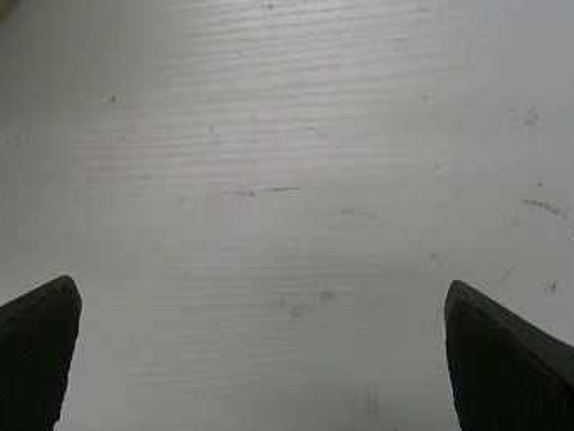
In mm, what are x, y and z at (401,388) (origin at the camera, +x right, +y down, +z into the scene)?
(52, 78, 297)

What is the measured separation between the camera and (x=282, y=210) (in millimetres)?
296

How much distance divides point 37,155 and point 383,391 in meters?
0.192

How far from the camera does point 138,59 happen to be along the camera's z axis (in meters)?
0.297

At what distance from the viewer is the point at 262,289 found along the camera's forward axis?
0.299m

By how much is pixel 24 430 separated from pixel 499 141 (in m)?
0.232

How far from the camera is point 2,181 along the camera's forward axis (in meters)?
0.304

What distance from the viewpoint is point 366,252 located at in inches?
11.61

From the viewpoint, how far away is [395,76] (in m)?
0.290

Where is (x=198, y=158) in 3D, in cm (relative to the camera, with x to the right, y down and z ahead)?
(-4.0, -2.6, 29.8)

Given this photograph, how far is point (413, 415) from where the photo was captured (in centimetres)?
29.7

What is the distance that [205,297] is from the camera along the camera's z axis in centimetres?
30.1

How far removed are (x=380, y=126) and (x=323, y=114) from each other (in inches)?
1.02

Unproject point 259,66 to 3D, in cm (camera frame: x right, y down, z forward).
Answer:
(-1.2, -6.6, 29.4)

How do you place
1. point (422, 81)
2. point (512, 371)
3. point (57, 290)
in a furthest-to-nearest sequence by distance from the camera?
1. point (422, 81)
2. point (57, 290)
3. point (512, 371)

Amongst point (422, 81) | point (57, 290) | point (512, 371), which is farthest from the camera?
point (422, 81)

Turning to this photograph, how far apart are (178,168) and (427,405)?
0.156 metres

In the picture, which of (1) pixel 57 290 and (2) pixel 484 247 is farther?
(2) pixel 484 247

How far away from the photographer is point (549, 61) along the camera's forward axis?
28.6cm

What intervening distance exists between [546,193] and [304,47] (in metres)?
0.124

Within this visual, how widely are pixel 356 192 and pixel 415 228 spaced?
0.031 meters

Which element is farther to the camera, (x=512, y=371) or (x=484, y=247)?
(x=484, y=247)

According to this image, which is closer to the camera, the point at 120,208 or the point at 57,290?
the point at 57,290
